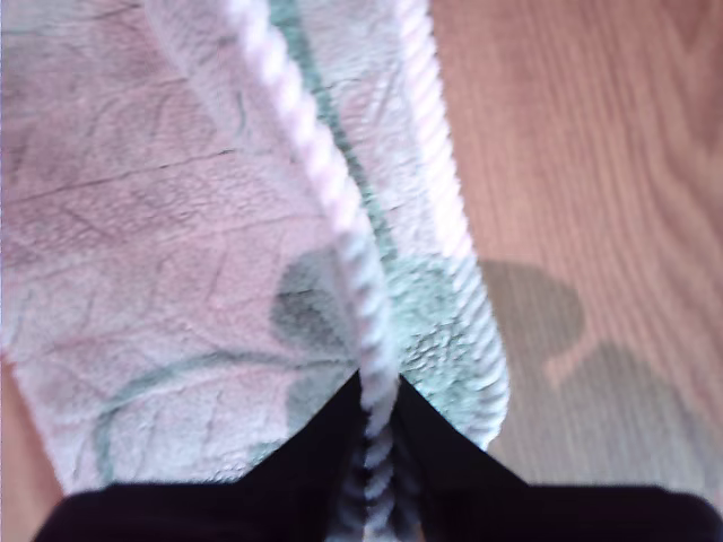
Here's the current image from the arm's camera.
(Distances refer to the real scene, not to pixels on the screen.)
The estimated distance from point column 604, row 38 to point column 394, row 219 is 8.9 cm.
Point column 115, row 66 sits 13.6 cm from the camera.
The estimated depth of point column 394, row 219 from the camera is 15.8 cm.
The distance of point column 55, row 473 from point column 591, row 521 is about 15.9 cm.
